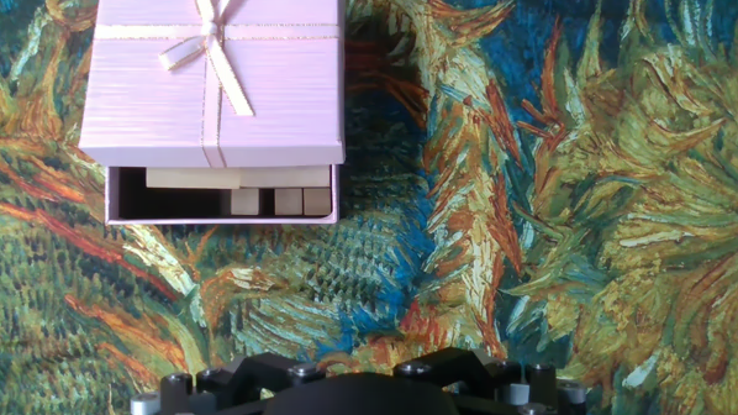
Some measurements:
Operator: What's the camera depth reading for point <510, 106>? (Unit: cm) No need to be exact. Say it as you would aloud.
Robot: forty-two centimetres
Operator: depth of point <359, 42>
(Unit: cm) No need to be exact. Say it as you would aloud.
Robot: forty-two centimetres
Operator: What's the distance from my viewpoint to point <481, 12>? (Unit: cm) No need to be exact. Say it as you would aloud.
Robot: forty-two centimetres
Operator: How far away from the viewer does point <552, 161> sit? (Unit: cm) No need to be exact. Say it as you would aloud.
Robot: forty-two centimetres
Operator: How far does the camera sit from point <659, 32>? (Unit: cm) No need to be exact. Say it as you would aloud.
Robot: forty-two centimetres
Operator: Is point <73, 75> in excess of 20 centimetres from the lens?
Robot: yep
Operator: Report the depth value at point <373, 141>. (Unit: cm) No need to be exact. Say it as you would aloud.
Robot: forty-two centimetres
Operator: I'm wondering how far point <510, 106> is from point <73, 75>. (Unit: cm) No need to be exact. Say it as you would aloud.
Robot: thirty-two centimetres
